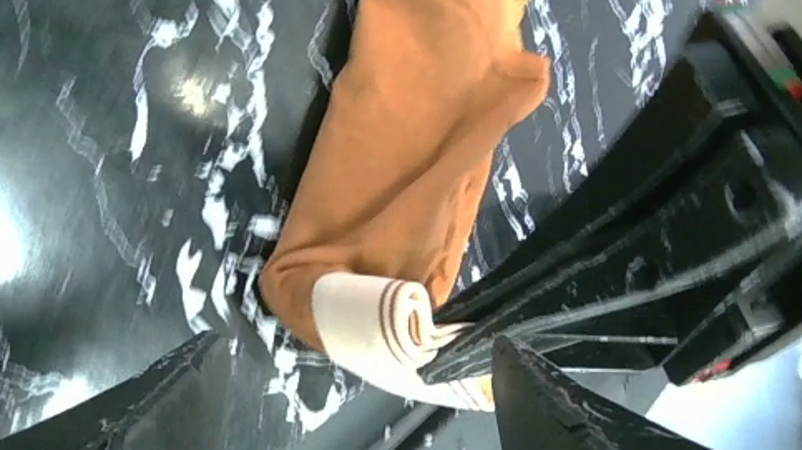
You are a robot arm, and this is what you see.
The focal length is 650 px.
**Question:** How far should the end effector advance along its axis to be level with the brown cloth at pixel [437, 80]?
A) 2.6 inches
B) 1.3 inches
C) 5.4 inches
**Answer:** C

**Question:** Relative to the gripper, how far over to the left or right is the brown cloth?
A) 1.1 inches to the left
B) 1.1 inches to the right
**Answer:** B

